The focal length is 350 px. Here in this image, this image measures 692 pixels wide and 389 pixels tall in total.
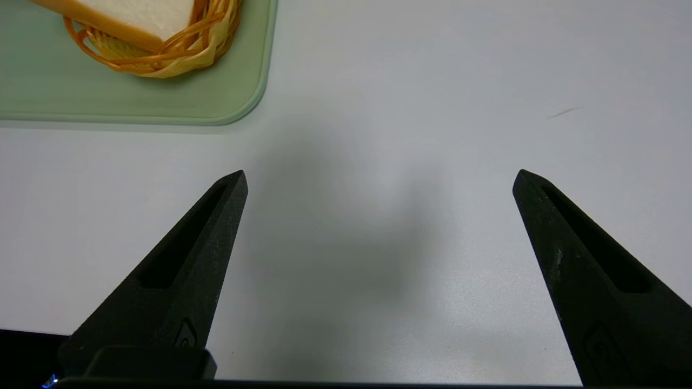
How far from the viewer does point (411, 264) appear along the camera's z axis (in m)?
0.210

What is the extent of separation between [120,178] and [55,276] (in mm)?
76

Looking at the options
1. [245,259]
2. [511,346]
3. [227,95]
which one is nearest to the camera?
[511,346]

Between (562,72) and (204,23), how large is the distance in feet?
0.724

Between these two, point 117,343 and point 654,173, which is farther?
point 654,173

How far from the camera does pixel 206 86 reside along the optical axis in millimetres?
245

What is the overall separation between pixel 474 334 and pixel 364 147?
12.9 cm

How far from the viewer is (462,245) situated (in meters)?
0.210

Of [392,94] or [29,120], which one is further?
[29,120]

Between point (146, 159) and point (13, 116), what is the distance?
11.2cm

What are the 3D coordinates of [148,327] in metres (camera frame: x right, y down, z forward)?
(-0.036, 0.023, 0.062)

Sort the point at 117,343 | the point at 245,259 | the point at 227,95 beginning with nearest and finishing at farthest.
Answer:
the point at 117,343
the point at 245,259
the point at 227,95

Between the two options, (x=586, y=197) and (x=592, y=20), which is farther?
(x=592, y=20)

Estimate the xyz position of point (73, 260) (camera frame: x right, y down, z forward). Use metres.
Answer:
(-0.184, 0.043, 0.232)

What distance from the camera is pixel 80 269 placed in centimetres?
23.0

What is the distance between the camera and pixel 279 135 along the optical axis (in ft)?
0.771

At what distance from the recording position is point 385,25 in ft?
0.802

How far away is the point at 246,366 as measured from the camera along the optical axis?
20.7 cm

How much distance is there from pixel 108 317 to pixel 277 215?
0.161 m

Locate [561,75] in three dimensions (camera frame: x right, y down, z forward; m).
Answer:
(0.138, -0.078, 0.225)

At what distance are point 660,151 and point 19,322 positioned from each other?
1.369 feet

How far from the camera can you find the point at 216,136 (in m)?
0.239

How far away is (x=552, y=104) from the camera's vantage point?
222mm
